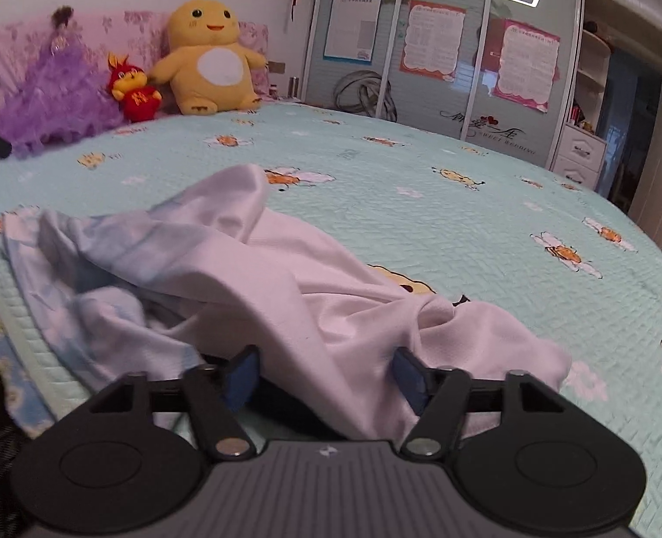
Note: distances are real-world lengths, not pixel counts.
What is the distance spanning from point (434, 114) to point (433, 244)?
2.137 meters

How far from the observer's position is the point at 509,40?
1564 millimetres

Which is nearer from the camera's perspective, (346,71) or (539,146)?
(539,146)

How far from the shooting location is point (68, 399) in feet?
0.467

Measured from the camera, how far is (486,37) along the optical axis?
1634 mm

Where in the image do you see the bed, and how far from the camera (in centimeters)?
(480, 218), 51.0 centimeters

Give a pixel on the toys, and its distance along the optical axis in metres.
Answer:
(207, 61), 1.075 metres

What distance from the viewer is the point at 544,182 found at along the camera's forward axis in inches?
37.49

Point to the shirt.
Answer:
[251,269]

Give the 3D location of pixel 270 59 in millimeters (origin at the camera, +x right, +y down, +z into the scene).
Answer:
(-426, -1492, 1930)

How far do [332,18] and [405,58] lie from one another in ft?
2.255

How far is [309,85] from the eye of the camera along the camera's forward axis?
2.382 metres

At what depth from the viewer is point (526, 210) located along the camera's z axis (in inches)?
24.03

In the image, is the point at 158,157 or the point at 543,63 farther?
the point at 543,63

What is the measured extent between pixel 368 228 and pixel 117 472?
0.380 meters

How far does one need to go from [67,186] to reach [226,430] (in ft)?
2.037

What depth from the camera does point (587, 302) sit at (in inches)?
12.82

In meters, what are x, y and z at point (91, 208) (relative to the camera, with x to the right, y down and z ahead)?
(-0.346, -0.090, 0.370)

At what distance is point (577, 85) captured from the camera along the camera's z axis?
1605mm

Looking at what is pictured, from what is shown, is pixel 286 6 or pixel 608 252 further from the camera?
pixel 286 6
